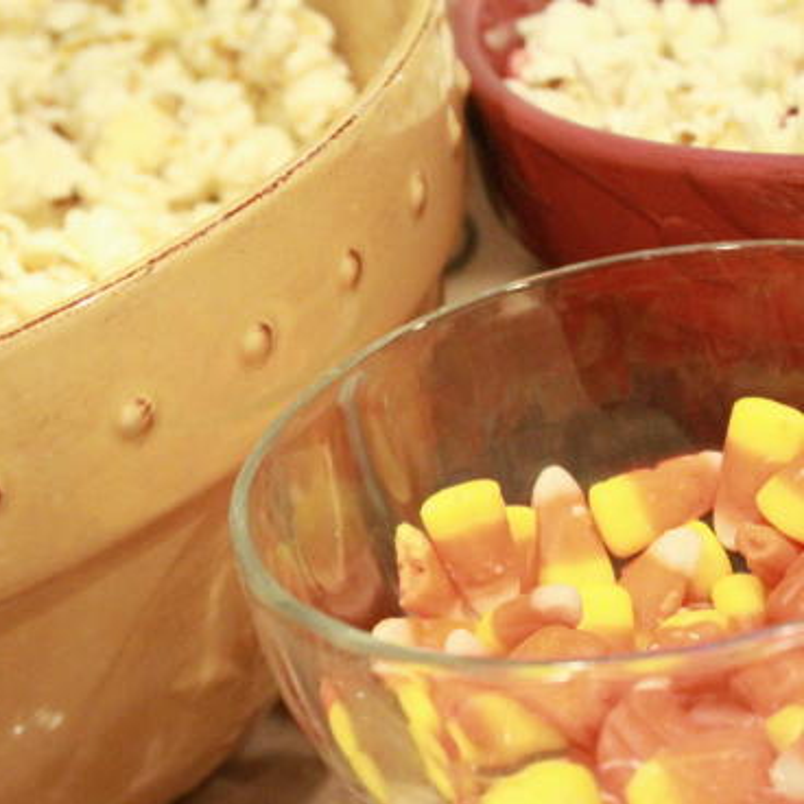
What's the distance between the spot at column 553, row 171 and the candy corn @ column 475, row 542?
The estimated distance from the candy corn @ column 475, row 542 to the spot at column 553, row 171 is 0.088 m.
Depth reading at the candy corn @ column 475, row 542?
From where the picture was taken, the candy corn @ column 475, row 542 is about 0.300 m away.
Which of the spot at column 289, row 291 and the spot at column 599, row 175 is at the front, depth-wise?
Of the spot at column 289, row 291 and the spot at column 599, row 175, the shallower in depth is the spot at column 289, row 291.
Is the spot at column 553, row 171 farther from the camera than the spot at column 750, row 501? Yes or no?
Yes
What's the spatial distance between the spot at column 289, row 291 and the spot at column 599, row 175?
The spot at column 289, row 291 and the spot at column 599, row 175 sit about 0.076 m from each other.
